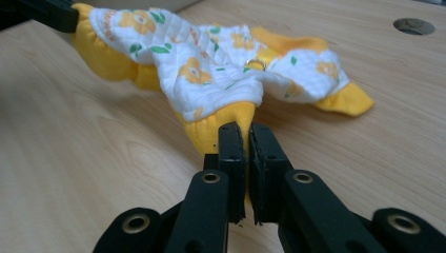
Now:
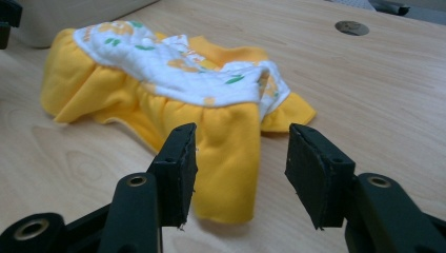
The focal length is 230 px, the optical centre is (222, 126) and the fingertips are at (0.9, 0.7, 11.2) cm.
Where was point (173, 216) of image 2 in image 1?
[235, 213]
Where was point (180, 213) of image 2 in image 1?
[241, 210]
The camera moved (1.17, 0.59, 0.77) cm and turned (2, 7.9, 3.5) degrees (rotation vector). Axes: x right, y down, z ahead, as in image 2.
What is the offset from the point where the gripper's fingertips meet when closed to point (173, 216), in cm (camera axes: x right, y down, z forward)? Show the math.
Match in image 1: (235, 213)
Lens distortion: small
Without the rotation = (235, 213) rotated by (-2, -7.9, -3.5) degrees = (209, 222)
Shift in x = 209 - 173 = 36 px
Pixels from centre = 209 - 222 = -13 px
Depth = (focal length × move right - pixels from centre × move ahead) / shift = (230 × 1.17 - (-13) × 0.77) / 36 = (269.1 - (-10.01)) / 36 = 279.11 / 36 = 7.8 cm
Right of the camera = (x - centre x) × depth / focal length = (173 - 222) × 7.8 / 230 = -1.7 cm
Down from the camera = (y - centre y) × depth / focal length = (216 - 126) × 7.8 / 230 = 3.1 cm
Offset = (right, down, depth) - fingertips = (-1.7, 3.1, 7.8) - (0.9, 0.7, 11.2) = (-2.6, 2.4, -3.4) cm
Between the fingers? maybe
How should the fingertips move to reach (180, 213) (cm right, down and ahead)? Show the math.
Match in image 1: (241, 210)
Lens distortion: small
Without the rotation = (241, 210) rotated by (-2, -7.9, -3.5) degrees = (215, 219)
Shift in x = 215 - 180 = 35 px
Pixels from centre = 215 - 222 = -7 px
Depth = (focal length × move right - pixels from centre × move ahead) / shift = (230 × 1.17 - (-7) × 0.77) / 35 = (269.1 - (-5.39)) / 35 = 274.49 / 35 = 7.8 cm
Right of the camera = (x - centre x) × depth / focal length = (180 - 222) × 7.8 / 230 = -1.4 cm
Down from the camera = (y - centre y) × depth / focal length = (213 - 126) × 7.8 / 230 = 3.0 cm
Offset = (right, down, depth) - fingertips = (-1.4, 3.0, 7.8) - (0.9, 0.7, 11.2) = (-2.3, 2.3, -3.4) cm
Between the fingers? maybe
